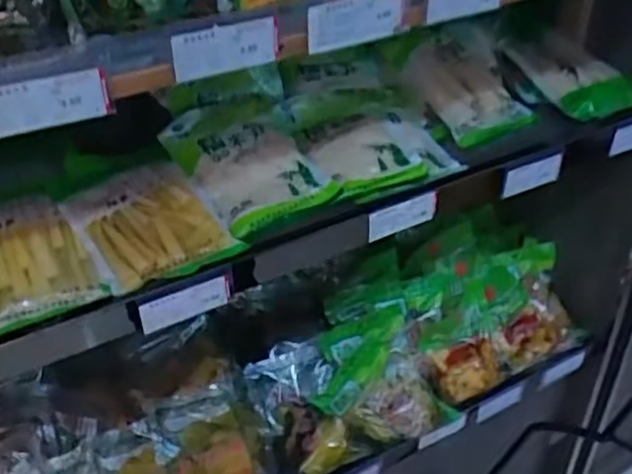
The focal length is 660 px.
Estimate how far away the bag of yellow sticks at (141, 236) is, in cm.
71.2
